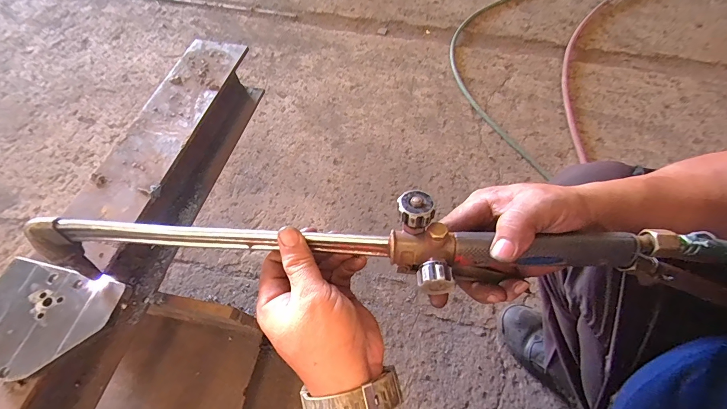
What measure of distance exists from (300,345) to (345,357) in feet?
0.106

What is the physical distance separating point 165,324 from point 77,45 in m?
1.169

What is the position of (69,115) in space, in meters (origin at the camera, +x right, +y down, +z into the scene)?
(-0.902, -0.273, 1.012)

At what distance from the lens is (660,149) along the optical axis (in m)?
0.858

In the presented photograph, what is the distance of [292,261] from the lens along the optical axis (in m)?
0.249

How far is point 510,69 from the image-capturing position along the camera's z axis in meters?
1.032

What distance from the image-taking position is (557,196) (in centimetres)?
24.0

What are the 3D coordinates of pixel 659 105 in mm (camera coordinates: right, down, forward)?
(813, -270, 903)

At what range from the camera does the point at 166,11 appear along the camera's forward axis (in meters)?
1.247

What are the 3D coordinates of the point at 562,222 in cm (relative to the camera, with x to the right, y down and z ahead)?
(14.5, 1.3, 24.0)

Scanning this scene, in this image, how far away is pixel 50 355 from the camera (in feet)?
1.049

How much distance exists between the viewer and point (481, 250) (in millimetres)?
249

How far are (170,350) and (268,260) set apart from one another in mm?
429

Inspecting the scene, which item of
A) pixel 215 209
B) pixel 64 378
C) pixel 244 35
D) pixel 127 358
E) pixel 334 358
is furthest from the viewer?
pixel 244 35

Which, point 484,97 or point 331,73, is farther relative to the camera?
point 331,73

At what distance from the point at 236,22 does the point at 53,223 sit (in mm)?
1194

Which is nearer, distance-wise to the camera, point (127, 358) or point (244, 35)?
point (127, 358)

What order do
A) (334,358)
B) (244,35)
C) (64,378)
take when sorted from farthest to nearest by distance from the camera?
(244,35), (64,378), (334,358)

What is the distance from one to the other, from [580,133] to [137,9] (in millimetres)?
1600

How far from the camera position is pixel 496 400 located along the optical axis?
648mm

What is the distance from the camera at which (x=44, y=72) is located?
3.578 ft

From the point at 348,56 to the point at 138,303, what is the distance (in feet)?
3.209

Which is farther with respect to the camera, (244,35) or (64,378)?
(244,35)
